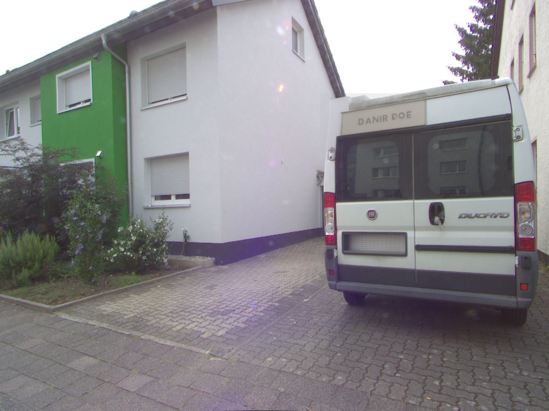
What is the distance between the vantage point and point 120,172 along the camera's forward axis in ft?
30.1

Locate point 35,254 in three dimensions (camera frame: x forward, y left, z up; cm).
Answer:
(626, 460, -91)

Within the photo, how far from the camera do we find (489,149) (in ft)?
10.7

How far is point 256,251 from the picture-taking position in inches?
369

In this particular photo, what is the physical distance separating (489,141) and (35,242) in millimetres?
7432

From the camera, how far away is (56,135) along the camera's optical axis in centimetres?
1039

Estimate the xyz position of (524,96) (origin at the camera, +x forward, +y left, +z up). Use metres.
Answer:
(3.22, -2.29, 0.97)

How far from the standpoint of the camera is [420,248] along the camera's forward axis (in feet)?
11.6

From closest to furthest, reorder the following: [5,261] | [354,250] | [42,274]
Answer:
1. [354,250]
2. [5,261]
3. [42,274]

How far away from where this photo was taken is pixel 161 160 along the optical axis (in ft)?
30.2

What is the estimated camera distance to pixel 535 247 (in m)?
3.12

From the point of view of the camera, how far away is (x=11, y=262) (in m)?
5.99

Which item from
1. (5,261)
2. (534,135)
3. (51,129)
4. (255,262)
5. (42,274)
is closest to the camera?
(534,135)

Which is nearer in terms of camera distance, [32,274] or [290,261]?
[32,274]

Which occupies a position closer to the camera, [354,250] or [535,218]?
[535,218]

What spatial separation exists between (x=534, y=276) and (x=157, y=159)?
28.0 feet

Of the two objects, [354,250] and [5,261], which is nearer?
[354,250]

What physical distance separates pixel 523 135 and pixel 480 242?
1.00 meters

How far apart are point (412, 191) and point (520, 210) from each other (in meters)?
0.91

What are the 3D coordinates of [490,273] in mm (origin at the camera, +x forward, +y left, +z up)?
(3257, -2028, -614)

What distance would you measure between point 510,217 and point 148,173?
8.44m

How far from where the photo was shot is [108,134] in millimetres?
9121

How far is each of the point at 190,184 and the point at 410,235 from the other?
20.0 ft
